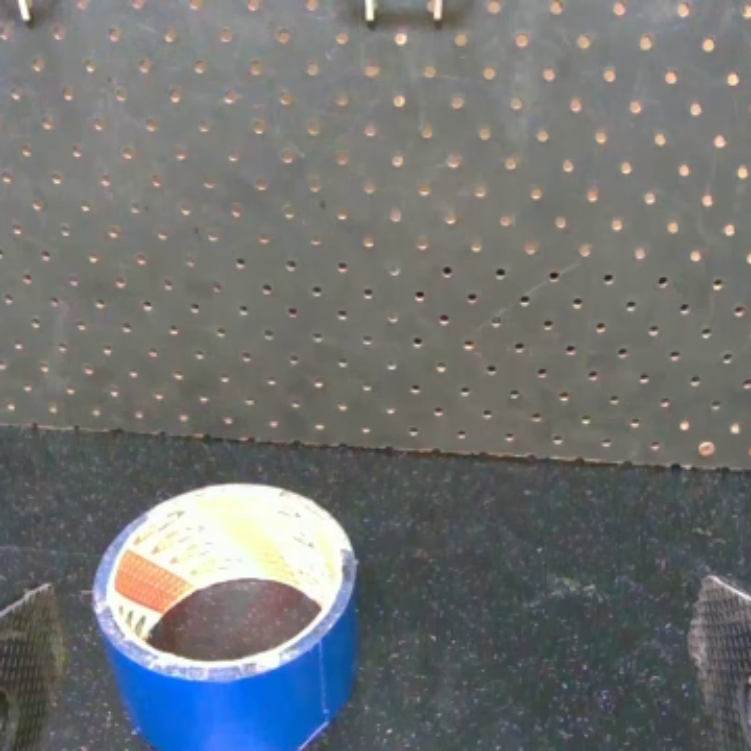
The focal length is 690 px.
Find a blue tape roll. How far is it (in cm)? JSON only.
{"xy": [259, 701], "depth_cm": 22.0}
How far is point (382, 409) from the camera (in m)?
0.38
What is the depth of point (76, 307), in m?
0.37
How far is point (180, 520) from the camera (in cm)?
26.3
